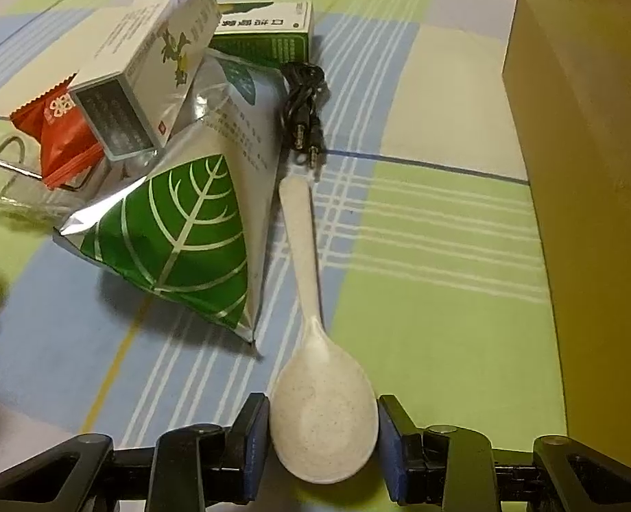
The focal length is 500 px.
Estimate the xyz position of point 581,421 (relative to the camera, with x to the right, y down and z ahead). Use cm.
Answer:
(8.8, 5.4, 14.8)

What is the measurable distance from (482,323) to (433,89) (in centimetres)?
16.8

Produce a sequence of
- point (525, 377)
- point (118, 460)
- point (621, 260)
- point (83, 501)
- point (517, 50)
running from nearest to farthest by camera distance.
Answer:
point (83, 501) → point (118, 460) → point (621, 260) → point (525, 377) → point (517, 50)

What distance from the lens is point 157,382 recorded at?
17.4 centimetres

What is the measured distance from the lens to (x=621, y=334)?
12.8 cm

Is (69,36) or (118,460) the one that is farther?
(69,36)

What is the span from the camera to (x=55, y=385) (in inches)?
6.78

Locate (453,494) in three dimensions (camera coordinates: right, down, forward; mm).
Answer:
(21, 36, 70)

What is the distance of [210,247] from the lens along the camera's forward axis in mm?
185

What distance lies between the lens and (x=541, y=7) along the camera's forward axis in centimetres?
21.4

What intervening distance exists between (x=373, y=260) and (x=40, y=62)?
1.033ft

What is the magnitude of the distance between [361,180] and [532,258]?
88mm

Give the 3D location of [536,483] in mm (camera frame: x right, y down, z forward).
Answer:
(39, 40, 78)

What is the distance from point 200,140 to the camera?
192 mm

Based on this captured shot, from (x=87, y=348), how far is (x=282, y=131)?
139 millimetres

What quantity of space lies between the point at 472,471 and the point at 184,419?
115 mm

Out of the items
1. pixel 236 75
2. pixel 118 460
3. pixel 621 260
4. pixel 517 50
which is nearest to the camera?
pixel 118 460

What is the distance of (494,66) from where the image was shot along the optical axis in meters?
0.321

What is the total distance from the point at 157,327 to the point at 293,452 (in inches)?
3.20

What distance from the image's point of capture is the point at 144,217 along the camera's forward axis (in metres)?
0.175

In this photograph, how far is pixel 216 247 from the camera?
0.186 meters

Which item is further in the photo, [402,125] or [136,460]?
[402,125]

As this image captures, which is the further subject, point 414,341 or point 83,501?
point 414,341
